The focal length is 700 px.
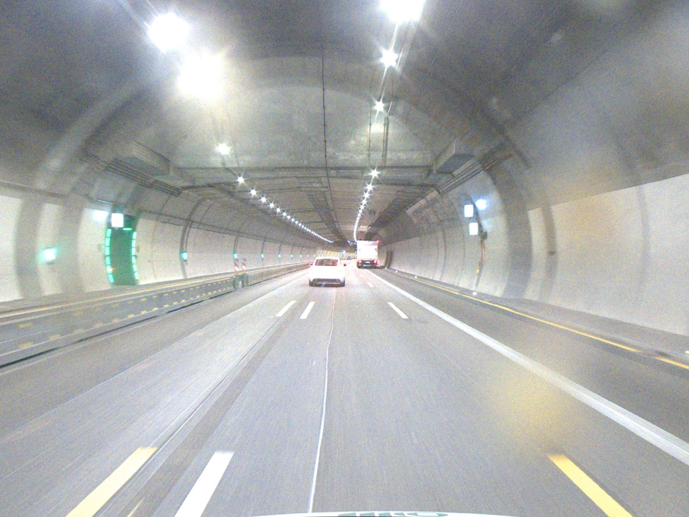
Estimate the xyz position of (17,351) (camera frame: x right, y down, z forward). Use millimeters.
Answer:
(-4506, 1216, 9664)

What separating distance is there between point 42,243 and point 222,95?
8.20 metres

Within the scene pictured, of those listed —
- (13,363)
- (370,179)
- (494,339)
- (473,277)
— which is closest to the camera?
(13,363)

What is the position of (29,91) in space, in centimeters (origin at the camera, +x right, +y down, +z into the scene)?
(-809, -409, 1802)

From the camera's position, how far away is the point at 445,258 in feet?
136

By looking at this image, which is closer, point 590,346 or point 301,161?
point 590,346

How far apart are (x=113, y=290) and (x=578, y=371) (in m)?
22.3

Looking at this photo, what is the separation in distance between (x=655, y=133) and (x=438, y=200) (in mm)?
24583

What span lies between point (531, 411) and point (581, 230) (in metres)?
13.8

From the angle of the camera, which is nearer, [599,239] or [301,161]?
[599,239]

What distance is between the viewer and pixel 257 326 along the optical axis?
15.2m

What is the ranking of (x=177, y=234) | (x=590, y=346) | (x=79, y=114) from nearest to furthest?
(x=590, y=346) → (x=79, y=114) → (x=177, y=234)

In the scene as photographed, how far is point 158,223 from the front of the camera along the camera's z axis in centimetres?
3547

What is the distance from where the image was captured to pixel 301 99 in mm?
27499

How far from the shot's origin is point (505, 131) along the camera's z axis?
2190cm

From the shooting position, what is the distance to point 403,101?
25.5 metres

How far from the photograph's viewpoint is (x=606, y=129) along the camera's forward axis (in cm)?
1579

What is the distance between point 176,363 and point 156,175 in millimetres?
21823

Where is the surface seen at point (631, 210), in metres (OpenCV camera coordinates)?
(6.74, -1.09, 16.24)

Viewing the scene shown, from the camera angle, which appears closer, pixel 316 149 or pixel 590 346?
pixel 590 346

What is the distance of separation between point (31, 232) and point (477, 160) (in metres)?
15.5

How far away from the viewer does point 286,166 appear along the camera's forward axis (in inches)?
1225

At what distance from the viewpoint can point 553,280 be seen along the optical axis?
72.1ft
